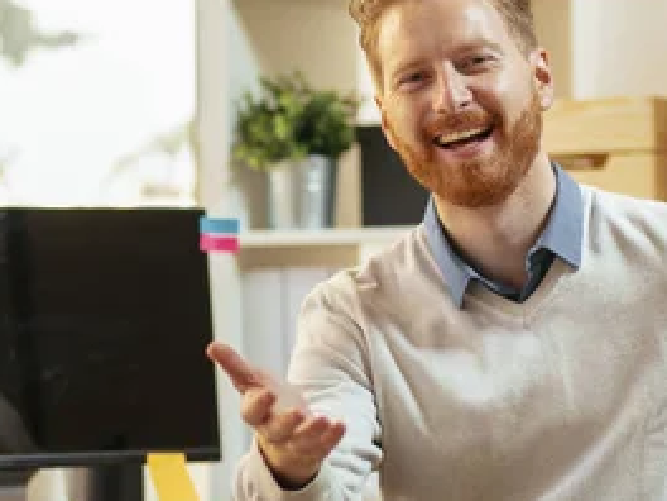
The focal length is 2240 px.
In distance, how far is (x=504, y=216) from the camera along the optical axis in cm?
251

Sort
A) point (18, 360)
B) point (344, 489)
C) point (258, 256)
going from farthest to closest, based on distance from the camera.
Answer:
1. point (258, 256)
2. point (18, 360)
3. point (344, 489)

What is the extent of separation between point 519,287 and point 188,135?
6.41 feet

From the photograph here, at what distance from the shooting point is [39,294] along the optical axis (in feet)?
10.1

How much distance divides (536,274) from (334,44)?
1.86 meters

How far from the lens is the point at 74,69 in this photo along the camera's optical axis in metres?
4.17

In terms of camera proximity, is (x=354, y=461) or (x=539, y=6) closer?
(x=354, y=461)

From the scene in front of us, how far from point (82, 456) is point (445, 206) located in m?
0.79

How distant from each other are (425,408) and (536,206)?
263mm

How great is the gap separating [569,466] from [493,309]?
0.64ft

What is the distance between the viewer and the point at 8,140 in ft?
13.3

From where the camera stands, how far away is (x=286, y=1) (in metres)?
4.15

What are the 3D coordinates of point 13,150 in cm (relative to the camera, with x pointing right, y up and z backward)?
(-58, 18, -405)

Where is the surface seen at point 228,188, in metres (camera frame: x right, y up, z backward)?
(-0.19, 0.11, -4.00)

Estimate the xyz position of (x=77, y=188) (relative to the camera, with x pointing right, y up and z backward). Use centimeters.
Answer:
(-48, 12, -419)

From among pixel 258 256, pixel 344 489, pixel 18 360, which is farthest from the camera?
pixel 258 256

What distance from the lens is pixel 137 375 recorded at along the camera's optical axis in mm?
3124

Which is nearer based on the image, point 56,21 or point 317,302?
point 317,302

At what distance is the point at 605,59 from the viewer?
416 cm

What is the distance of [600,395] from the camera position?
243 cm

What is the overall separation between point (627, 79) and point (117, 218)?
1338mm

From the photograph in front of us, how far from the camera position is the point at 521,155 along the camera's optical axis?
2484mm
